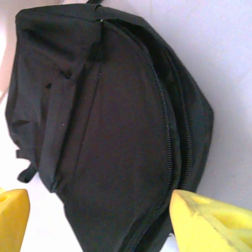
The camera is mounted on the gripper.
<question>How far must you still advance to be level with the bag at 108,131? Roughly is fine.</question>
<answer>16 cm.</answer>
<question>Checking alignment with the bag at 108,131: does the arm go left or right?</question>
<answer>Right.</answer>
